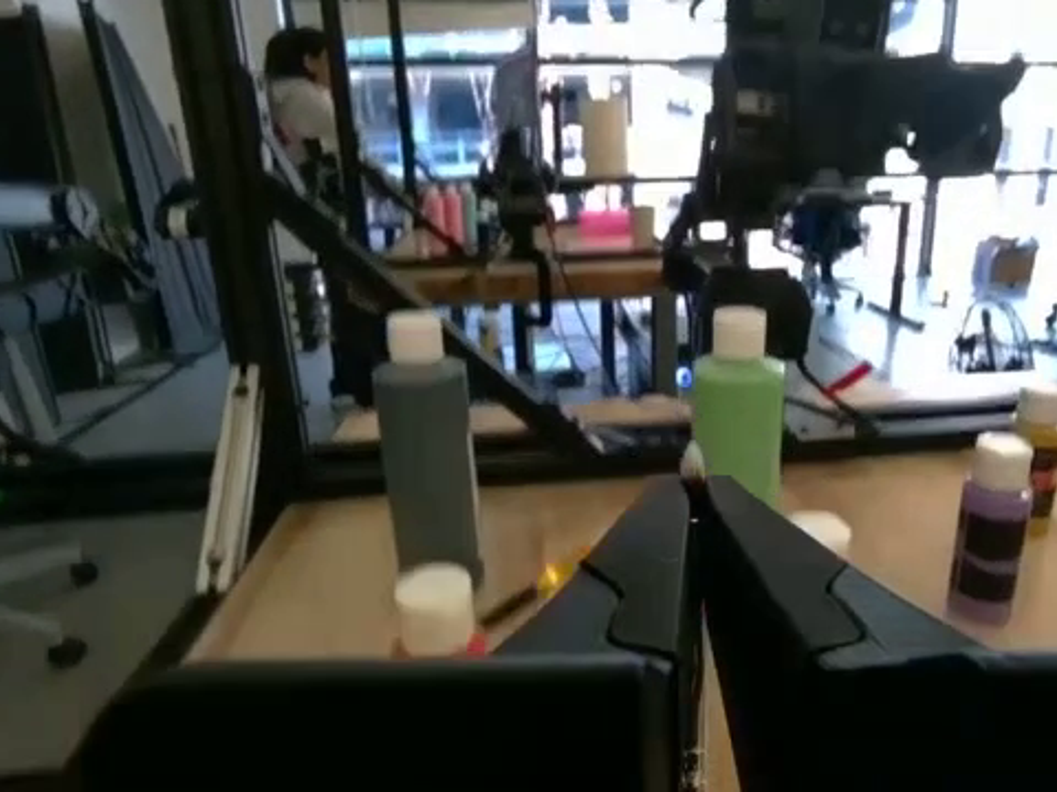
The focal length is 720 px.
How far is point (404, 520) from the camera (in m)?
0.393
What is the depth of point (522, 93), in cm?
365.0
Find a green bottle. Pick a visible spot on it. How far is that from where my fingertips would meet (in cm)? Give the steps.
Where the fingertips would meet: at (708, 512), depth: about 10.9 cm
Green bottle: at (738, 377), depth: about 36.5 cm
Forward = object depth - fingertip depth = 36.5 - 10.9 = 25.6 cm
Right of the fingertips: about 4.0 cm
Down from the fingertips: about -2.5 cm
Total distance = sqrt(forward^2 + right^2 + down^2) = sqrt(25.6^2 + 4.0^2 + (-2.5)^2) = 26.0 cm
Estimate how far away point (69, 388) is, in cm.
311.5
